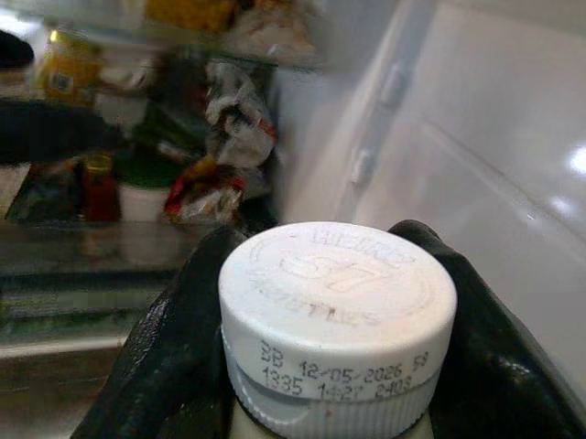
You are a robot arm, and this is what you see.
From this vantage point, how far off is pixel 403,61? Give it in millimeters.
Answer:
328
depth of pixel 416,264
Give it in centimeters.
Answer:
6.6
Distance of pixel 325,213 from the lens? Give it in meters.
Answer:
0.467
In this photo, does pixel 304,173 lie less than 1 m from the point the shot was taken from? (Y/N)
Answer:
Y
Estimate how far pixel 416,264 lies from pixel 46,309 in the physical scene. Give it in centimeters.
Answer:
61.6
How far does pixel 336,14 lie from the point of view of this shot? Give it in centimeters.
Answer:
44.9
